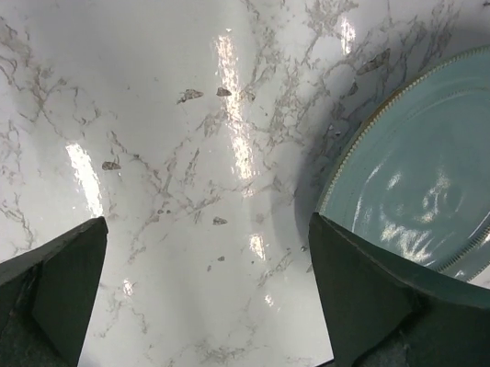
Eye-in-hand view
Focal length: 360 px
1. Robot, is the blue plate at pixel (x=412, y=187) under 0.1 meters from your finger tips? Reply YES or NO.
NO
